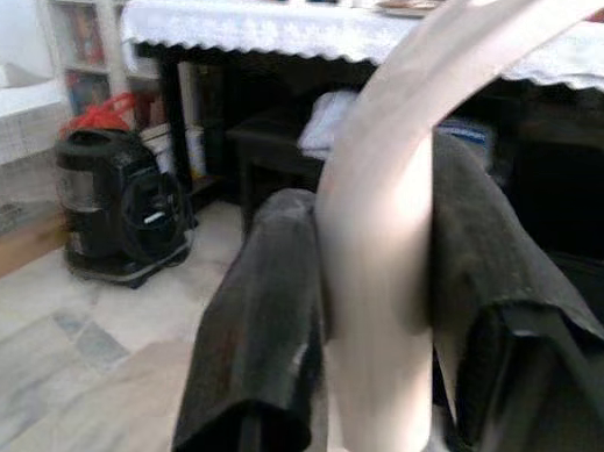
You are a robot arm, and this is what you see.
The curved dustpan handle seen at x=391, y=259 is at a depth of 7 cm.
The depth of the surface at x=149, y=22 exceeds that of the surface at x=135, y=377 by 18 cm.
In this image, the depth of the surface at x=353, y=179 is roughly 7 cm.
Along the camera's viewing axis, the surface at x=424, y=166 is 7 cm out.
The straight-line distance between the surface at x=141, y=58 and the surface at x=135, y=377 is 79 cm.
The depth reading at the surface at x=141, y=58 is 122 cm.
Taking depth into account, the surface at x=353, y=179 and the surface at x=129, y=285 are 124 cm apart.
